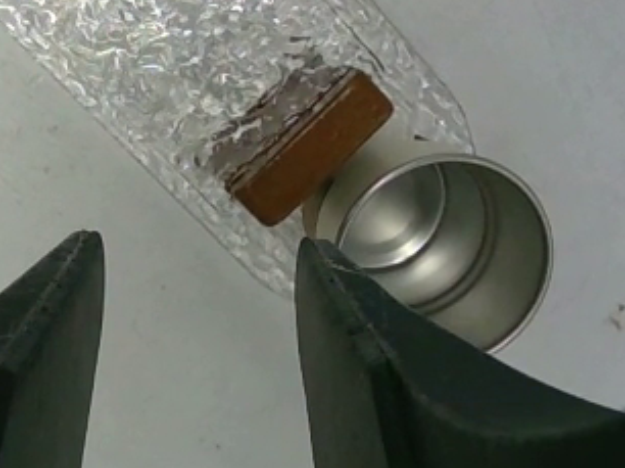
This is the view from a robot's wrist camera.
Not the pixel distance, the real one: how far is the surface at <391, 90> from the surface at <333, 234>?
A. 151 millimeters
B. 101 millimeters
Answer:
B
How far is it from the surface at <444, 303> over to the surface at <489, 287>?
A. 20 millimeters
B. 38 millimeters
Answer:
A
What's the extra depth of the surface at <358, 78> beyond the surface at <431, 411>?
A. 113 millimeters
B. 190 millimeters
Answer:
B
